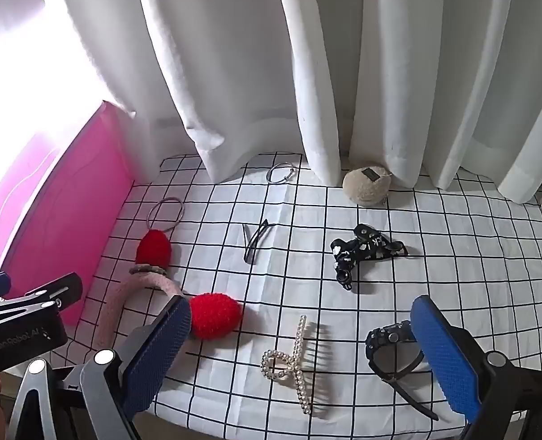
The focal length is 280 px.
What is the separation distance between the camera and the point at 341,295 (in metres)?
0.321

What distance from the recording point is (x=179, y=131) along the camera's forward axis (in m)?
0.486

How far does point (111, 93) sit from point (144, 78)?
2.45 inches

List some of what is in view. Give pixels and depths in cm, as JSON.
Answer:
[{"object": "dark hairpin", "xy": [255, 244], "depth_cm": 38.1}, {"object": "beige fuzzy ball", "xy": [366, 186], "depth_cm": 36.5}, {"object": "black patterned bow", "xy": [363, 253], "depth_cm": 33.3}, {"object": "black watch", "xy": [394, 353], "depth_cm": 26.7}]

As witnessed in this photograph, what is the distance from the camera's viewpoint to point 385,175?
36.9cm

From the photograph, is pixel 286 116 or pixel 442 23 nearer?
pixel 442 23

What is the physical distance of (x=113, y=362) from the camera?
0.066m

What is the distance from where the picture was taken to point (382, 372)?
0.815 ft

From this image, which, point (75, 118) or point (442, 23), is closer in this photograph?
point (442, 23)

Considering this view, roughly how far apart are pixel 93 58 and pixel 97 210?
0.794 ft

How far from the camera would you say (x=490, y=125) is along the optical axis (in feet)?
1.008

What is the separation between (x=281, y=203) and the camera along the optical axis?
41.6 cm

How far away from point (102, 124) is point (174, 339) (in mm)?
419

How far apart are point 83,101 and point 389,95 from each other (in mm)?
502

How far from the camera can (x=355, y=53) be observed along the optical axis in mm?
307

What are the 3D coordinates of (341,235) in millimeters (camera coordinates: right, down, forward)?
(96, 21, 369)

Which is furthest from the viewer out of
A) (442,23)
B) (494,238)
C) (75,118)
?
(75,118)

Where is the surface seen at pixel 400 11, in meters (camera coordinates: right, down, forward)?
(0.119, -0.207, 0.190)
